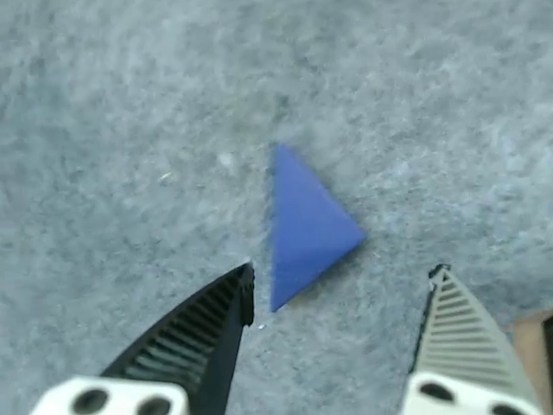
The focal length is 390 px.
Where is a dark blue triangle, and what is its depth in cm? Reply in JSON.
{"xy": [307, 228], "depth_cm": 14.2}
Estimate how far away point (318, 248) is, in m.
0.143
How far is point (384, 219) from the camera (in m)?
0.143
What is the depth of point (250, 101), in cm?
13.7
